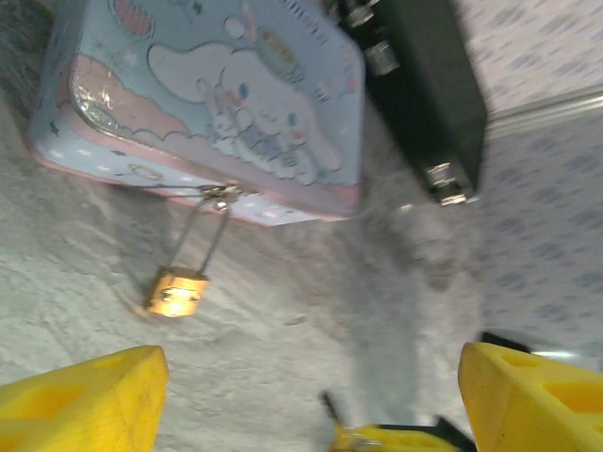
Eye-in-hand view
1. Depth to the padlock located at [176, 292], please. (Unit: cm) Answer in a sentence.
In this image, the depth of the padlock located at [176, 292] is roughly 20.5 centimeters.
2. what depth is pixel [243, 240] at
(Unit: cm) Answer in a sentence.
Along the camera's viewing axis, pixel [243, 240] is 26.8 centimeters out.
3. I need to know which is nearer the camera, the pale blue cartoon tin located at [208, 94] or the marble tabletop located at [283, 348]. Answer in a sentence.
Between the pale blue cartoon tin located at [208, 94] and the marble tabletop located at [283, 348], the lens is nearest to the pale blue cartoon tin.
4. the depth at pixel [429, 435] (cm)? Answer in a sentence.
Pixel [429, 435] is at a depth of 18.7 centimeters.
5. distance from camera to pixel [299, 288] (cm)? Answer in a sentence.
The camera is separated from pixel [299, 288] by 30.7 centimeters.
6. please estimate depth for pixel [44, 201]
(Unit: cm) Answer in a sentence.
In this image, the depth of pixel [44, 201] is roughly 17.8 centimeters.
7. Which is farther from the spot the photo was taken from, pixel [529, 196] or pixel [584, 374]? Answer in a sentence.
Of pixel [529, 196] and pixel [584, 374], the one with the larger depth is pixel [529, 196].
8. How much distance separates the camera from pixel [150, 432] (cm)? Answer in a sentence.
Measured from the camera, pixel [150, 432] is 8.5 centimeters away.
